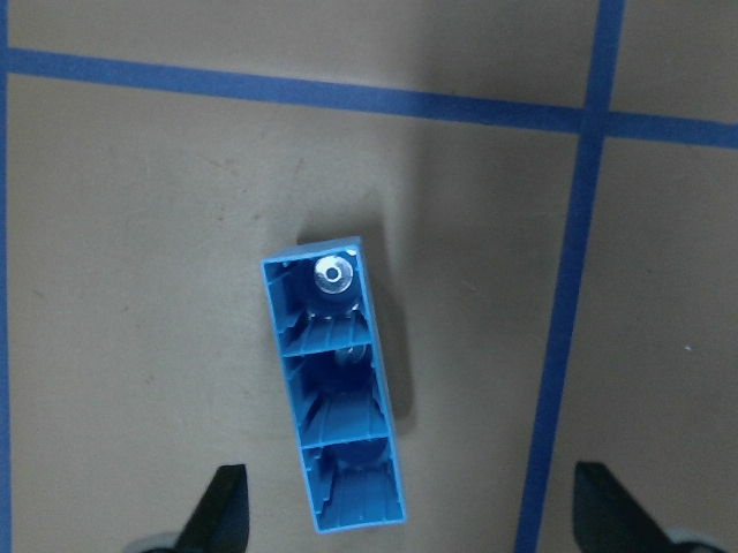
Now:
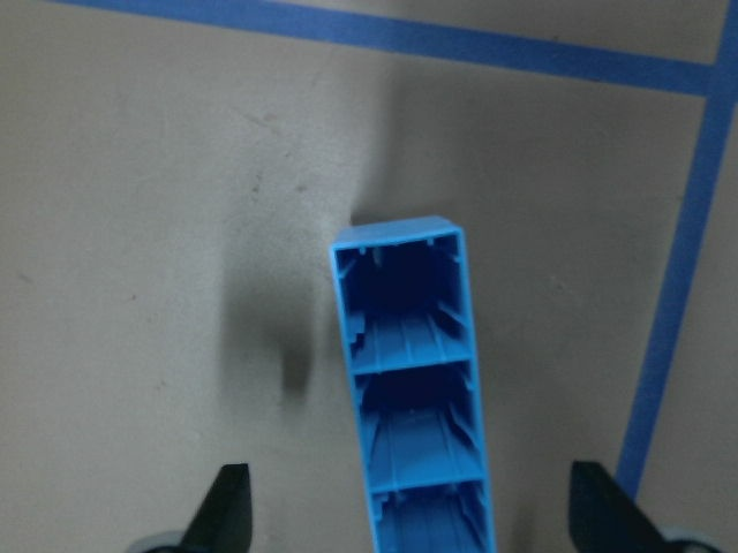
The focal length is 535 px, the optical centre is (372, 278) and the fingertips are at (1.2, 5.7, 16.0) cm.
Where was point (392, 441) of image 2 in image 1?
[326, 412]
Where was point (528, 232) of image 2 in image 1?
[442, 246]
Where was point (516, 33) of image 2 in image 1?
[421, 89]
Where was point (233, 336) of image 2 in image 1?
[206, 337]
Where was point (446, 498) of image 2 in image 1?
[380, 464]
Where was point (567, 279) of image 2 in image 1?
[477, 284]
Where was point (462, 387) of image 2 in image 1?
[370, 367]
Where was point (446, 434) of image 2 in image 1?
[368, 406]
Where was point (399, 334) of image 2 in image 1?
[325, 328]
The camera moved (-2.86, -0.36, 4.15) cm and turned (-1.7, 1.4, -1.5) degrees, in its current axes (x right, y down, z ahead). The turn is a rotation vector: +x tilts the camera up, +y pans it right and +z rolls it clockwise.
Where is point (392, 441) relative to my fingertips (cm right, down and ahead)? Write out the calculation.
In image 1: (326, 412)
Lens distortion: small
Without the rotation = (326, 412) rotated by (1.7, -1.4, 1.5) degrees = (310, 394)
Parallax in x = 310 − 392 = -82 px
Pixels from centre = 310 − 372 = -62 px
Depth = (focal length × move right − pixels from centre × move ahead) ÷ parallax = (535 × (-2.86) − (-62) × 4.15) ÷ (-82) = (-1530.1 − (-257.3)) ÷ (-82) = -1272.8 ÷ (-82) = 15.5 cm
Right of the camera = (x − centre x) × depth ÷ focal length = (392 − 372) × 15.5 ÷ 535 = 0.6 cm
Down from the camera = (y − centre y) × depth ÷ focal length = (441 − 278) × 15.5 ÷ 535 = 4.7 cm
From the fingertips = (right, down, depth) − fingertips = (0.6, 4.7, 15.5) − (1.2, 5.7, 16.0) = (-0.6, -1.0, -0.5) cm
Would the fingertips close on that exact spot? maybe
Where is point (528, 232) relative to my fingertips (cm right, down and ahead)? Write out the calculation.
In image 1: (442, 246)
Lens distortion: small
Without the rotation = (442, 246) rotated by (1.7, -1.4, 1.5) degrees = (430, 232)
Parallax in x = 430 − 528 = -98 px
Pixels from centre = 430 − 372 = 58 px
Depth = (focal length × move right − pixels from centre × move ahead) ÷ parallax = (535 × (-2.86) − 58 × 4.15) ÷ (-98) = (-1530.1 − 240.7) ÷ (-98) = -1770.8 ÷ (-98) = 18.1 cm
Right of the camera = (x − centre x) × depth ÷ focal length = (528 − 372) × 18.1 ÷ 535 = 5.3 cm
Down from the camera = (y − centre y) × depth ÷ focal length = (232 − 278) × 18.1 ÷ 535 = -1.6 cm
From the fingertips = (right, down, depth) − fingertips = (5.3, -1.6, 18.1) − (1.2, 5.7, 16.0) = (4.1, -7.3, 2.1) cm
Would the fingertips close on that exact spot? no
